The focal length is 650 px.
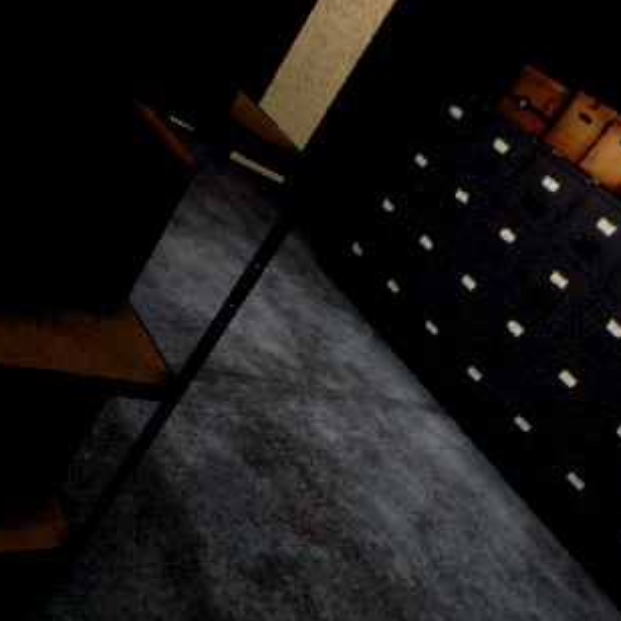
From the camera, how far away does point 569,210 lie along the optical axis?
3.36m

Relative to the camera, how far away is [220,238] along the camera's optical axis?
12.0 ft

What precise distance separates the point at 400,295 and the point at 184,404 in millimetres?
2129

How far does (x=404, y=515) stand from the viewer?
2.30m

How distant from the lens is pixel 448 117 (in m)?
3.98

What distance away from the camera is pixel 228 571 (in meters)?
1.54

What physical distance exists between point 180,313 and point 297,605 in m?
1.35

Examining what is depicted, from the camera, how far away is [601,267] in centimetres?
318

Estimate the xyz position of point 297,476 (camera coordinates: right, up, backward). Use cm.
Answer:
(-4, -56, -210)

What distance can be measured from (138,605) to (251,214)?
11.0 ft

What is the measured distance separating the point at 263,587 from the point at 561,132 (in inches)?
118

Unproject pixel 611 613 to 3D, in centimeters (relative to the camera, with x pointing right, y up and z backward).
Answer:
(136, -136, -266)

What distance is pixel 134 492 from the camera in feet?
5.21

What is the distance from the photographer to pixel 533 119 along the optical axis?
146 inches

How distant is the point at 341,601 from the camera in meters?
1.68

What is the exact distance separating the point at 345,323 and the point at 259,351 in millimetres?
1112

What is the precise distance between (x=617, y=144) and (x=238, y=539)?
9.07 ft

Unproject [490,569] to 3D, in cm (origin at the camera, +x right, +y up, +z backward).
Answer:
(70, -101, -234)
